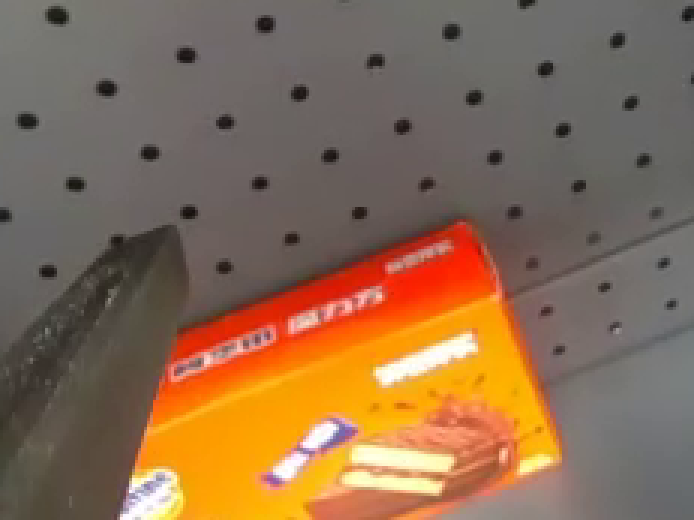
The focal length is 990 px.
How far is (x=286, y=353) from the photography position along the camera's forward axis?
312 mm

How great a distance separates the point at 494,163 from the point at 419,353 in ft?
0.22

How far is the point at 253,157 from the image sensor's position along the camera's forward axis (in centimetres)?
30.4

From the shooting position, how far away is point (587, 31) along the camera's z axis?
0.30 metres

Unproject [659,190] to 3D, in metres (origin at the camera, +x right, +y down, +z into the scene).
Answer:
(0.112, -0.025, 0.340)

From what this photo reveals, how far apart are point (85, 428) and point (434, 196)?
235mm

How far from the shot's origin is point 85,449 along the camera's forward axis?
0.326ft

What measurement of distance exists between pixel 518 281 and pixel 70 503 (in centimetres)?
27.2

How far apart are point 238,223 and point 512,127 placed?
0.302 ft

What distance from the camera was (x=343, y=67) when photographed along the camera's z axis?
29.1 cm

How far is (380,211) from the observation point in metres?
0.33

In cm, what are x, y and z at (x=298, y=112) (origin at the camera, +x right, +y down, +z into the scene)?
(-1.3, -4.3, 29.8)

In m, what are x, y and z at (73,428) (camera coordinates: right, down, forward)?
(-0.025, 0.016, 0.096)

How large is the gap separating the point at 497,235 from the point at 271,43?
0.10 metres

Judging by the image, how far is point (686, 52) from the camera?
1.010 feet

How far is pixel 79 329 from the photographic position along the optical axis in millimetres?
107

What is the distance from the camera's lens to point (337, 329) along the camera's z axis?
31.2cm
